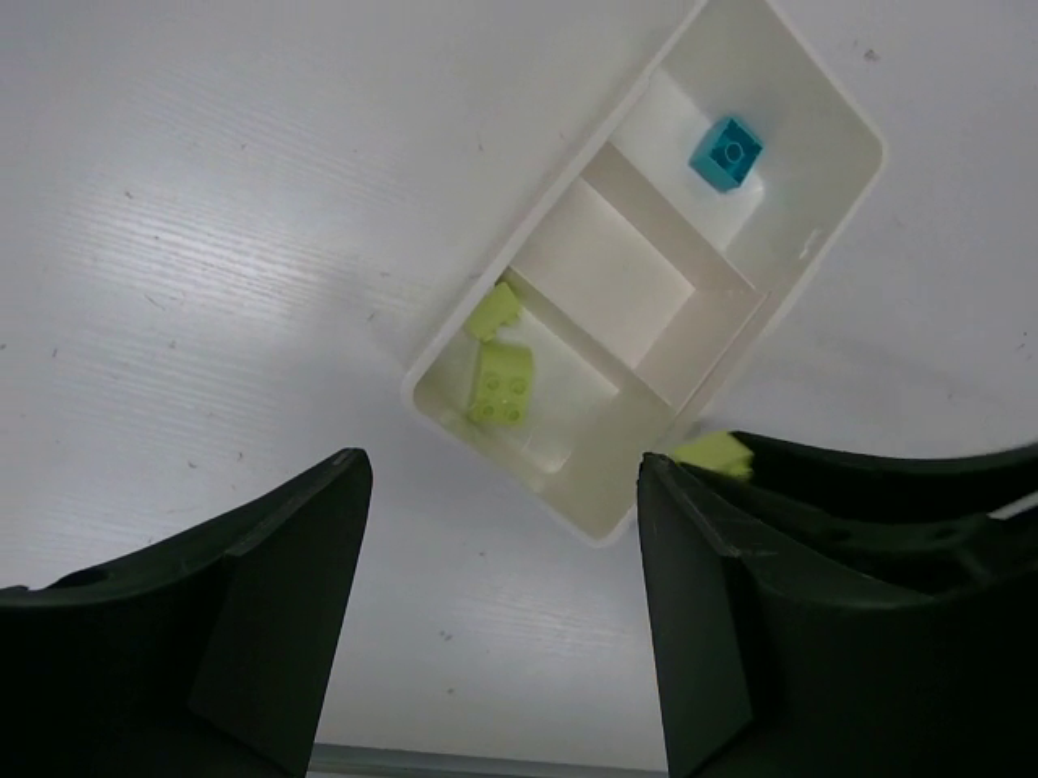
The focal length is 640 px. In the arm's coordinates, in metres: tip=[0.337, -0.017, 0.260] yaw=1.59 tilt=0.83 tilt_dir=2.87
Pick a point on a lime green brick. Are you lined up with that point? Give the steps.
Lime green brick: pixel (503, 384)
Where the gripper would land if it went straight down: (408, 400)
Gap right in the picture ≈ 0.064 m
Gap up in the picture ≈ 0.001 m
Picture right, in the arm's axes = (cos(yaw), sin(yaw)) = (cos(1.59), sin(1.59)) = (-0.019, 1.000)
Picture up, in the arm's axes = (-sin(yaw), cos(yaw)) = (-1.000, -0.019)
Move = gap right × picture right + gap up × picture up = 0.064 × (-0.019, 1.000) + 0.001 × (-1.000, -0.019) = (-0.002, 0.064) m
Goal = tip + move = (0.337, -0.017) + (-0.002, 0.064) = (0.335, 0.047) m
Length of the move = √((-0.002)² + 0.064²) = 0.064 m
Lined up (within 0.02 m)? 0.064 ≥ 0.02, so no
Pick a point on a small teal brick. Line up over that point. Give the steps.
Small teal brick: pixel (725, 154)
Where the gripper would land if it went straight down: (408, 400)
Gap right in the picture ≈ 0.215 m
Gap up in the picture ≈ 0.148 m
Picture right, in the arm's axes = (cos(yaw), sin(yaw)) = (cos(1.59), sin(1.59)) = (-0.019, 1.000)
Picture up, in the arm's axes = (-sin(yaw), cos(yaw)) = (-1.000, -0.019)
Move = gap right × picture right + gap up × picture up = 0.215 × (-0.019, 1.000) + 0.148 × (-1.000, -0.019) = (-0.152, 0.212) m
Goal = tip + move = (0.337, -0.017) + (-0.152, 0.212) = (0.185, 0.195) m
Length of the move = √((-0.152)² + 0.212²) = 0.261 m
Already lined up (within 0.02 m)? 0.261 ≥ 0.02, so no
